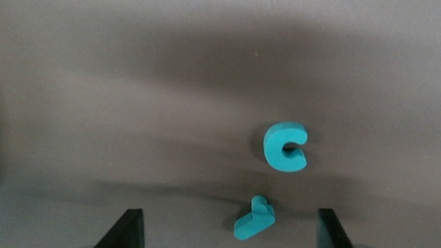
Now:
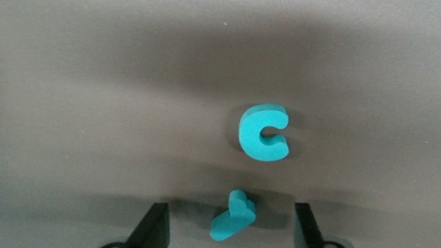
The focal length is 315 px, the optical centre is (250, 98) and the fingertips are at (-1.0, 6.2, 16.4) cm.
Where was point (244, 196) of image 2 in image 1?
[265, 201]
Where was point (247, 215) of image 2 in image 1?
[268, 218]
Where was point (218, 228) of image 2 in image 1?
[241, 229]
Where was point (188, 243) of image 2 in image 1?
[211, 238]
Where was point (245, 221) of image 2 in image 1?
[265, 223]
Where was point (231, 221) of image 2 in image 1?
[253, 223]
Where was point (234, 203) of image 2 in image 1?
[256, 207]
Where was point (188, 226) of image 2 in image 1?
[212, 222]
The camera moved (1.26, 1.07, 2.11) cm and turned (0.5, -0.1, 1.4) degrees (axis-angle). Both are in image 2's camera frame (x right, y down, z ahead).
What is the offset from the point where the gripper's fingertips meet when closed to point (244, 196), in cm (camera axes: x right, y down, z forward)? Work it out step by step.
In image 1: (265, 201)
Lens distortion: small
With the camera's turn undone = (265, 201) rotated by (-0.5, 0.1, -1.4) degrees = (268, 204)
Disparity in x = 268 − 244 = 24 px
Pixels from centre = 268 − 250 = 18 px
Depth = (focal length × move right − pixels from centre × move ahead) / disparity = (315 × 1.26 − 18 × 2.11) / 24 = (396.9 − 37.98) / 24 = 358.92 / 24 = 15.0 cm
Right of the camera = (x − centre x) × depth / focal length = (244 − 250) × 15.0 / 315 = -0.3 cm
Down from the camera = (y − centre y) × depth / focal length = (196 − 98) × 15.0 / 315 = 4.7 cm
From the fingertips = (right, down, depth) − fingertips = (-0.3, 4.7, 15.0) − (-1.0, 6.2, 16.4) = (0.7, -1.5, -1.4) cm
Between the fingers? maybe
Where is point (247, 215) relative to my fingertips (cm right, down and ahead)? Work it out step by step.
In image 1: (268, 218)
Lens distortion: small
With the camera's turn undone = (268, 218) rotated by (-0.5, 0.1, -1.4) degrees = (272, 221)
Disparity in x = 272 − 247 = 25 px
Pixels from centre = 272 − 250 = 22 px
Depth = (focal length × move right − pixels from centre × move ahead) / disparity = (315 × 1.26 − 22 × 2.11) / 25 = (396.9 − 46.42) / 25 = 350.48 / 25 = 14.0 cm
Right of the camera = (x − centre x) × depth / focal length = (247 − 250) × 14.0 / 315 = -0.1 cm
Down from the camera = (y − centre y) × depth / focal length = (215 − 98) × 14.0 / 315 = 5.2 cm
From the fingertips = (right, down, depth) − fingertips = (-0.1, 5.2, 14.0) − (-1.0, 6.2, 16.4) = (0.9, -1.0, -2.4) cm
Between the fingers? maybe
